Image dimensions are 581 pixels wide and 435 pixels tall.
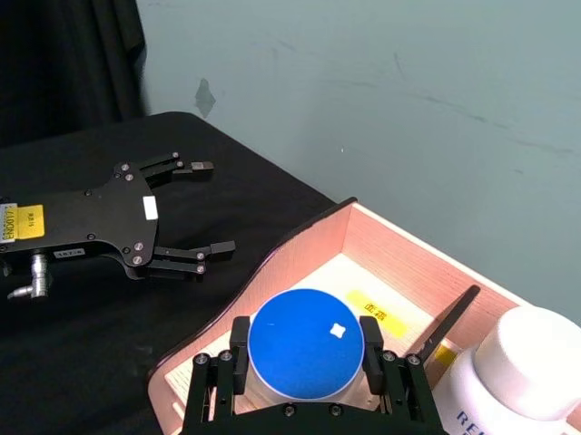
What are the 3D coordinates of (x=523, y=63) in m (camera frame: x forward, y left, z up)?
(0.301, -0.200, 0.131)

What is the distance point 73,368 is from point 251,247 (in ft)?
0.70

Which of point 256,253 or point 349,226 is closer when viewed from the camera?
point 349,226

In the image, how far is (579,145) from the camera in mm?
295

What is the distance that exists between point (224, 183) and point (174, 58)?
1.139 feet

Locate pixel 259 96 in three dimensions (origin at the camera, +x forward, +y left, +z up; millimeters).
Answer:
(571, 46, 194)

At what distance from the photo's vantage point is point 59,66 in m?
0.76

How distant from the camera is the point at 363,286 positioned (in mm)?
287

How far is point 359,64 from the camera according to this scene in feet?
1.37

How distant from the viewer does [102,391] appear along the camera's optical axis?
0.939 feet

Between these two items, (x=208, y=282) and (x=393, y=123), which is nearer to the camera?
(x=208, y=282)

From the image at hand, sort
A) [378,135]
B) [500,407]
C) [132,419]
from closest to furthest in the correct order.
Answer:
[500,407] → [132,419] → [378,135]

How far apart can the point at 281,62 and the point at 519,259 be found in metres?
0.39

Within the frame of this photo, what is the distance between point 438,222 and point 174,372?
332 mm

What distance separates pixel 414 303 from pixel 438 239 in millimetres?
180

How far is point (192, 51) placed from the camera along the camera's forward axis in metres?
0.66

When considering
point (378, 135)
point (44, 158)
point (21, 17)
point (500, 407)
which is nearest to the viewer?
point (500, 407)

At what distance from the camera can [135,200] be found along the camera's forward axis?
25.9 cm

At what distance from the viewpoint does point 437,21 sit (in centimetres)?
33.7

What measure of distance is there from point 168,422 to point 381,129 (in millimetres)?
365

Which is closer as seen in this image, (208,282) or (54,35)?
(208,282)

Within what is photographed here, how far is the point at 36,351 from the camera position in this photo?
30.9 centimetres

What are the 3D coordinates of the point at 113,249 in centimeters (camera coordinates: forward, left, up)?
(24.4, 12.0, -2.2)
